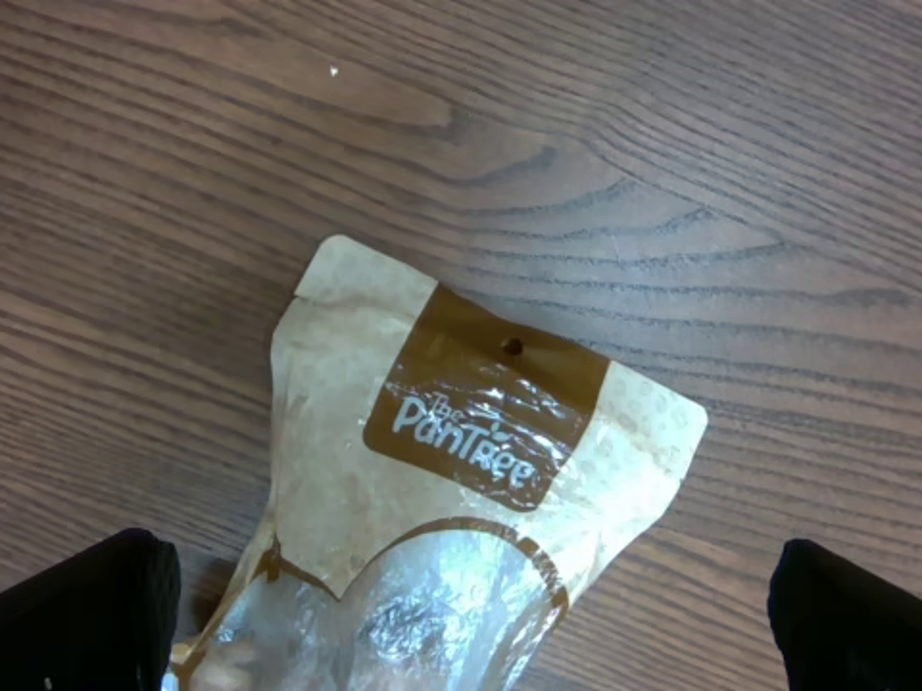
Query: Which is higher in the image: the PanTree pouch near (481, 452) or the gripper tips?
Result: The PanTree pouch near (481, 452) is higher in the image.
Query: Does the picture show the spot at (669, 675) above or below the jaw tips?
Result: In the picture, the spot at (669, 675) is below the jaw tips.
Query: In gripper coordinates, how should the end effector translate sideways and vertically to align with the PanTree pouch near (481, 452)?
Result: To center the PanTree pouch near (481, 452) on the tool axis, the gripper moves 0.4 centimeters right and 5.6 centimeters down.
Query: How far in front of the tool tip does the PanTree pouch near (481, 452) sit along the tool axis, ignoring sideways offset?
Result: Along the gripper's pointing direction, the PanTree pouch near (481, 452) lies ahead of the fingertips by 10.8 centimeters.
